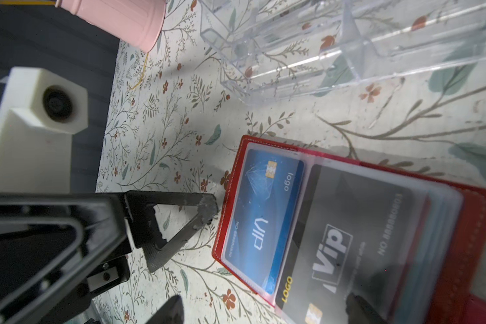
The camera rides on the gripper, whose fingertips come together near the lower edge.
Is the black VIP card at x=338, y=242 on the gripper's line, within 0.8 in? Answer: No
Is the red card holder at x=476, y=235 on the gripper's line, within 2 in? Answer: No
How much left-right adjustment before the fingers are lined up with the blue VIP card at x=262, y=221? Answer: Left by 0.2 in
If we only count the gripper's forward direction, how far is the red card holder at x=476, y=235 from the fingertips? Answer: 0.4 in
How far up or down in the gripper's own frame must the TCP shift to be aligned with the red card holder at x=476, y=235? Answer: Up by 1.2 in
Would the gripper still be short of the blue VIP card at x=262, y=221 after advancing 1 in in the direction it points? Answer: Yes
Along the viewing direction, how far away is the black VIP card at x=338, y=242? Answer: 4.6 in
